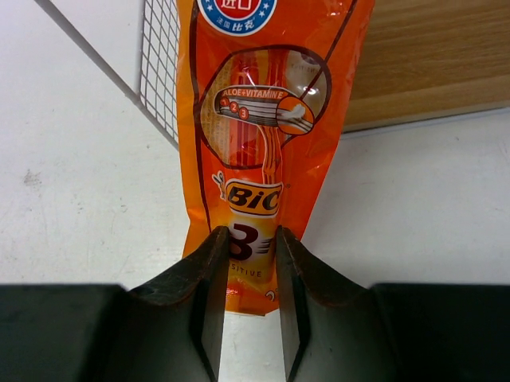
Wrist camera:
### Forward distance along the tool axis, fingertips to the orange razor packet? Reply in plain English.
The forward offset of the orange razor packet from the gripper's fingertips along the tool axis is 2.1 centimetres.

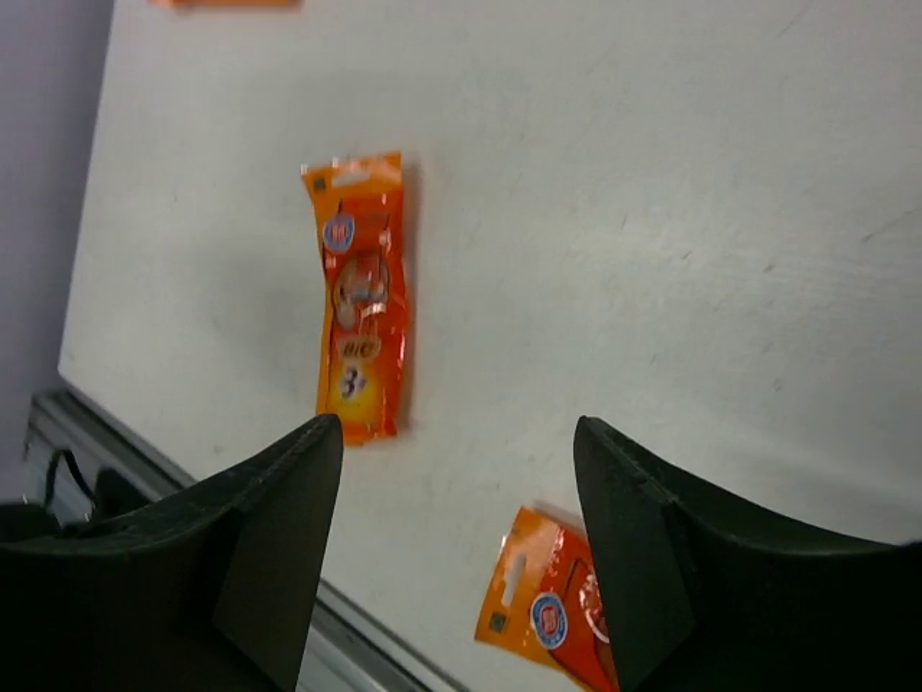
### Forward distance along the tool axis, fingertips to the orange razor packet located at [356, 193]? Reply in plain English.
The forward offset of the orange razor packet located at [356, 193] from the gripper's fingertips along the tool axis is 22.1 centimetres.

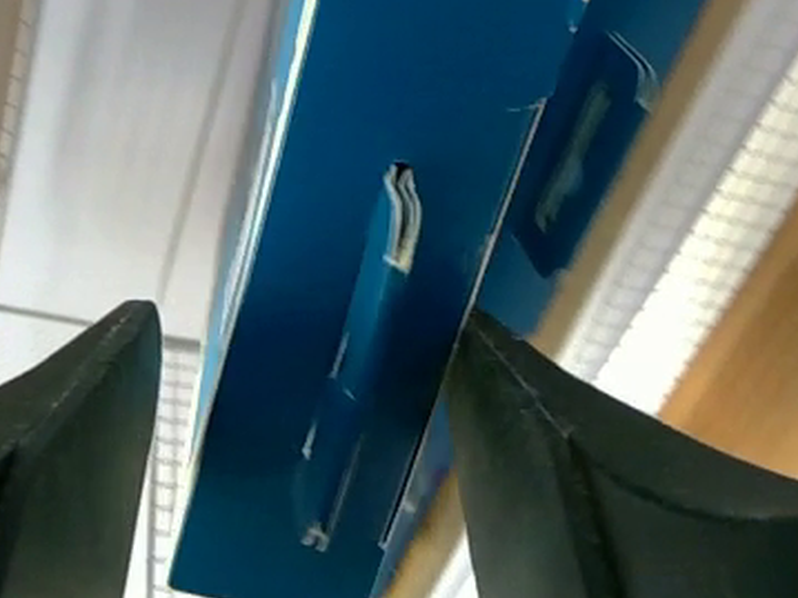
### Forward distance along the tool axis, fingertips to the blue card pack located at [423, 41]? Reply in plain English.
The forward offset of the blue card pack located at [423, 41] from the gripper's fingertips along the tool axis is 0.7 centimetres.

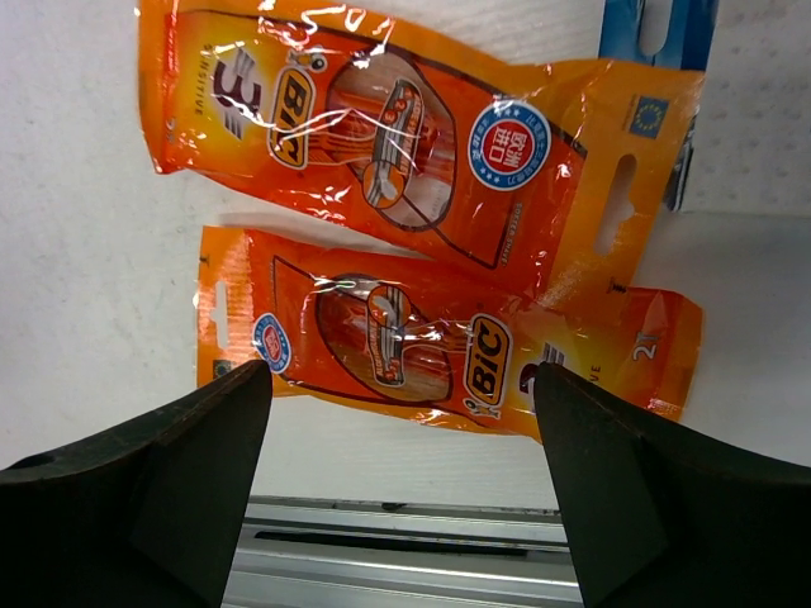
### Forward distance along the tool axis, fingertips to the orange packet located at [387, 335]? Reply in plain English.
The forward offset of the orange packet located at [387, 335] from the gripper's fingertips along the tool axis is 2.7 centimetres.

